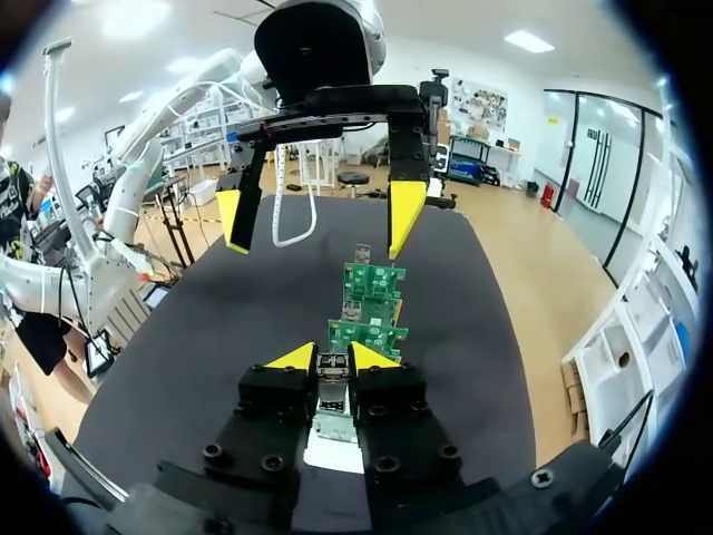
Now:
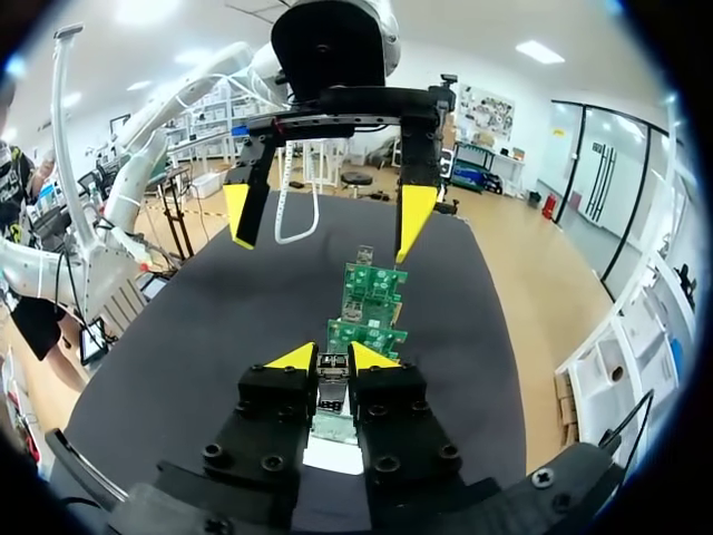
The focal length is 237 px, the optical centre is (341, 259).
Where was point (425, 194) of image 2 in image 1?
[413, 189]
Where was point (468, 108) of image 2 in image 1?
[461, 102]
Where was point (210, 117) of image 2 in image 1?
[204, 124]
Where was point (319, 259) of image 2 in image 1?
[318, 260]
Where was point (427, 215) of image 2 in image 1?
[417, 210]
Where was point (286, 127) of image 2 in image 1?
[275, 131]
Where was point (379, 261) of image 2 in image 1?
[376, 259]
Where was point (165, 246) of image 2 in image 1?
[166, 255]
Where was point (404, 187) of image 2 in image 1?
[393, 183]
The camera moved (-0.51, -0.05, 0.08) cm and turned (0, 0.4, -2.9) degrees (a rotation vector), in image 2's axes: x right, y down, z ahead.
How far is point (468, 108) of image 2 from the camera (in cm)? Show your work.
Match in image 1: (461, 102)
Lens distortion: too large to triangulate
Depth by eye ≈ 308.0 cm
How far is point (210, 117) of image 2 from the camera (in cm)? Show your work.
Match in image 1: (204, 124)
Lens distortion: too large to triangulate
Depth by eye ≈ 385.4 cm
